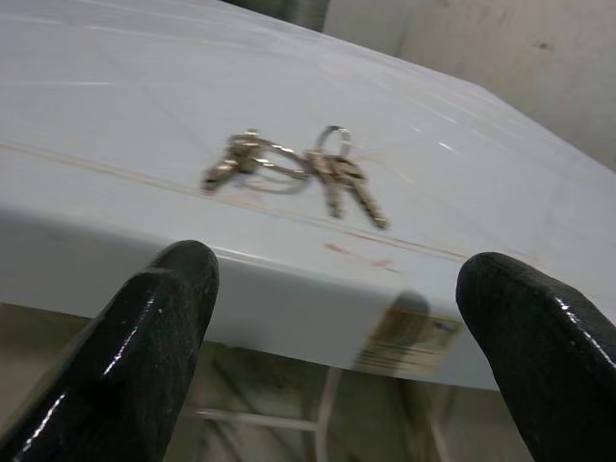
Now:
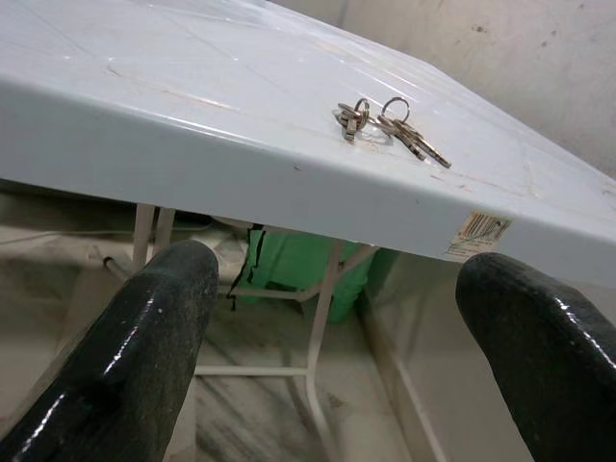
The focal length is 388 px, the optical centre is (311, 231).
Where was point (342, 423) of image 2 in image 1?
out of view
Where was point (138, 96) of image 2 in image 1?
out of view
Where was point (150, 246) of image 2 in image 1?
hidden
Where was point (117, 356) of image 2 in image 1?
on the gripper
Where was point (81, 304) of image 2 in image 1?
hidden
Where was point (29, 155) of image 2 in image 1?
out of view
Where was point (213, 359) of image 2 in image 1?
[226, 398]
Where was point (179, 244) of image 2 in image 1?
on the gripper
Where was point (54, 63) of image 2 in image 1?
out of view
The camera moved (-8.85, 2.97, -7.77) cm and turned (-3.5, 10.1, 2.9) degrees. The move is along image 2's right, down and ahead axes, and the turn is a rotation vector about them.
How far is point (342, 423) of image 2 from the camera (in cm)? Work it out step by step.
Match in image 1: out of view, so can't triangulate
Depth by eye ≈ 89.7 cm
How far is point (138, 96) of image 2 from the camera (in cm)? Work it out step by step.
Match in image 1: out of view, so can't triangulate
Depth by eye ≈ 17.0 cm
